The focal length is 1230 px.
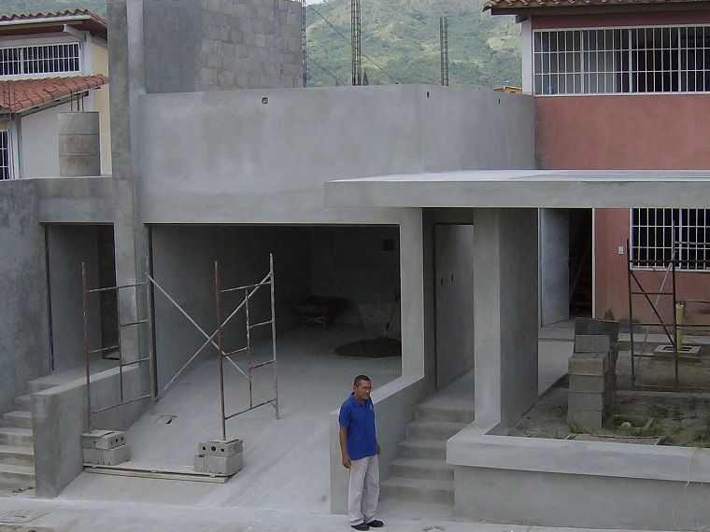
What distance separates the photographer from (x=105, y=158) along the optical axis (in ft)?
77.5

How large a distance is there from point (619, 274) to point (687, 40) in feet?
11.7

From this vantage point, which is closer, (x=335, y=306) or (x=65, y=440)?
(x=65, y=440)

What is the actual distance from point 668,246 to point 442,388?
533 centimetres

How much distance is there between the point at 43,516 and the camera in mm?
13287

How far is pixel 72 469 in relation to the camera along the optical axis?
14.6 meters

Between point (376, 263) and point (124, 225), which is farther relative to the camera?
point (376, 263)

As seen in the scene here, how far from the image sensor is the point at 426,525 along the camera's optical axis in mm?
11882

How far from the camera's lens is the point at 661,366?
1543cm

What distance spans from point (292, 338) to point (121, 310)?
3317 mm

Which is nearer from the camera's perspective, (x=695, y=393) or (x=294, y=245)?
(x=695, y=393)

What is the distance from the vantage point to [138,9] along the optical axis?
15.8 m

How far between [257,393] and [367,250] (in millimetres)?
4138

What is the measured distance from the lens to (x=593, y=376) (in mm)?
12924

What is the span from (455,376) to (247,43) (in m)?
6.20

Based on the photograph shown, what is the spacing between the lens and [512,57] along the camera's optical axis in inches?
2442

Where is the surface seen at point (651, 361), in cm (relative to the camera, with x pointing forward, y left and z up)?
(1557, -375, -121)

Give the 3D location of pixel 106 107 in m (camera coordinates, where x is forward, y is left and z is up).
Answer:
(22.83, 4.59, 2.91)

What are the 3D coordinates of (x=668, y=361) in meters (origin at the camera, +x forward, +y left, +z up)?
(15.50, -3.94, -1.21)

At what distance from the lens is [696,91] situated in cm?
1827

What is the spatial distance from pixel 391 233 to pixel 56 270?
17.2ft
